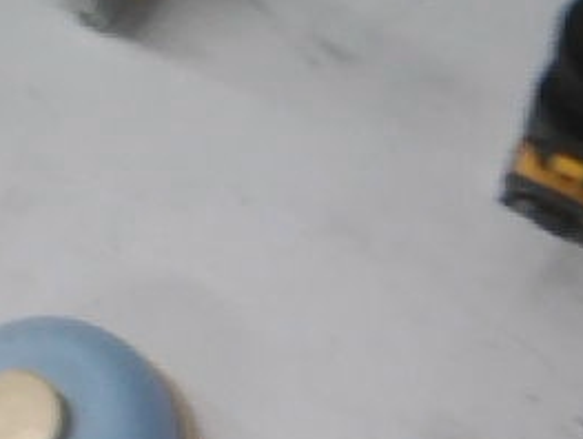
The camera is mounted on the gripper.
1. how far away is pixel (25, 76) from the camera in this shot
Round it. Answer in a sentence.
Pixel (25, 76) lies at roughly 30cm from the camera.
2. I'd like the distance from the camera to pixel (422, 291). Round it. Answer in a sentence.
The camera is separated from pixel (422, 291) by 27cm.
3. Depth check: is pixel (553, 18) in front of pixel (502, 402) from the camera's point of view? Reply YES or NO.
NO
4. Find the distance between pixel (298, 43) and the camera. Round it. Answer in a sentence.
In this image, the depth of pixel (298, 43) is roughly 30cm.
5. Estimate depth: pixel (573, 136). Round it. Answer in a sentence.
Seen from the camera, pixel (573, 136) lies at a depth of 24cm.
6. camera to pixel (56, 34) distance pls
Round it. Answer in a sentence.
The distance from the camera to pixel (56, 34) is 31cm.
